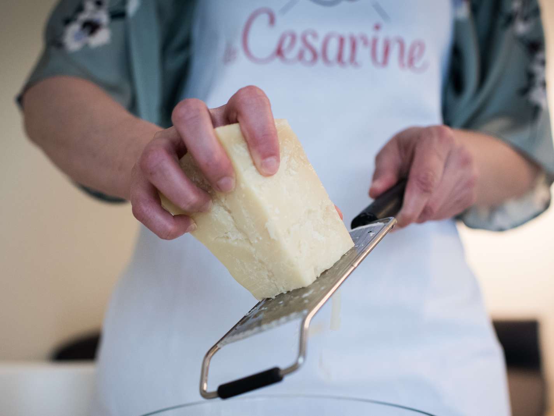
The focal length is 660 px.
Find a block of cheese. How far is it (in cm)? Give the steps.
Position in the image: (268, 217)
Edges: (215, 130), (314, 278)
Size in the image = sqrt((314 - 215)^2 + (278 - 130)^2) = 178 px
Actual size ≈ 13.4 cm
Distance = focal length * actual size / size in the image = 660 * 13.4 / 178 = 49.7 cm
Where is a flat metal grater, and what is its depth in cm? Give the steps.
Position in the image: (304, 298)
Edges: (210, 397), (405, 182)
Size in the image = sqrt((405 - 210)^2 + (397 - 182)^2) = 290 px
Actual size ≈ 20.4 cm
Distance = focal length * actual size / size in the image = 660 * 20.4 / 290 = 46.4 cm
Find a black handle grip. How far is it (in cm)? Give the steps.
Position in the image: (250, 383)
Edges: (218, 393), (280, 374)
Size in the image = sqrt((280 - 218)^2 + (393 - 374)^2) = 65 px
Actual size ≈ 4.0 cm
Distance = focal length * actual size / size in the image = 660 * 4.0 / 65 = 40.6 cm
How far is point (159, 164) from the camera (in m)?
0.43
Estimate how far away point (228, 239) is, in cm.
50.3
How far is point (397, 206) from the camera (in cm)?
61.4
